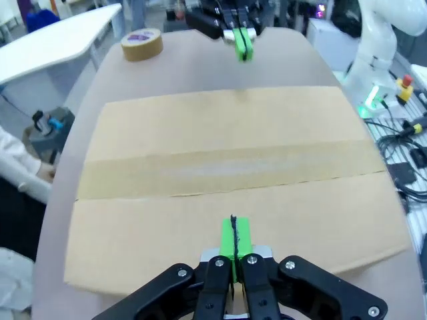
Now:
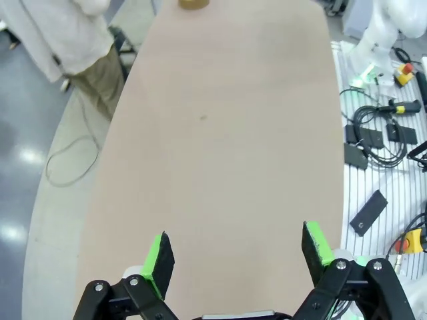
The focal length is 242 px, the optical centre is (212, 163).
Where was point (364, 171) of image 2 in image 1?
[408, 217]
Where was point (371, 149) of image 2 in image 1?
[407, 187]
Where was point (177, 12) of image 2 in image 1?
[123, 65]
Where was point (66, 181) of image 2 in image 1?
hidden
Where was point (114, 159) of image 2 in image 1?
[51, 298]
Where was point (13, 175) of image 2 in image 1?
out of view
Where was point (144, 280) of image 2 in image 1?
on the gripper
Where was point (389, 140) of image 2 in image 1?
[419, 168]
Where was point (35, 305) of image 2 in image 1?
out of view
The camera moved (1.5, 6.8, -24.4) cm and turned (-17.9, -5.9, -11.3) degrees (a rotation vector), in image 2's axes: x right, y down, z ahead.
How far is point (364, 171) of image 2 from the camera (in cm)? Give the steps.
In image 1: (408, 217)
Lens distortion: too large to triangulate
Depth ~ 67.0 cm
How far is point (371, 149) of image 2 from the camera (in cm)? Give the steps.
In image 1: (407, 187)
Lens distortion: too large to triangulate
Depth ~ 68.6 cm
